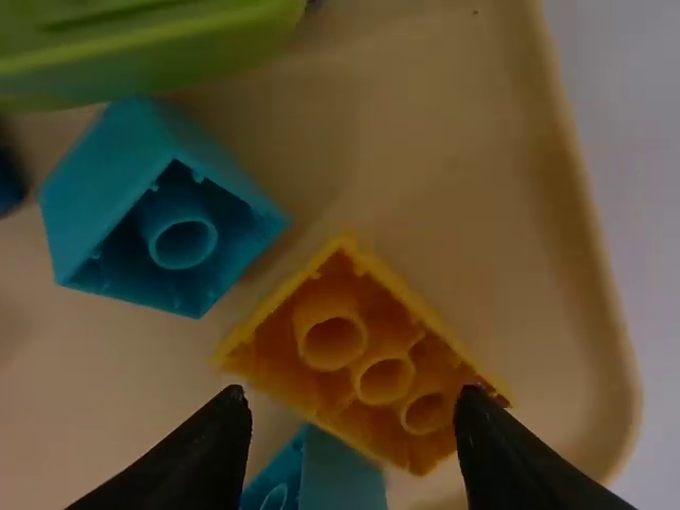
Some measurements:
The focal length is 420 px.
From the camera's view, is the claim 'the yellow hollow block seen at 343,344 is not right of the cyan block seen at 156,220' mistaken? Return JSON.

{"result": "yes"}

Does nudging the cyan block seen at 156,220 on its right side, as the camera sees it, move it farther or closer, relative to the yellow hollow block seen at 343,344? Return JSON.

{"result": "farther"}

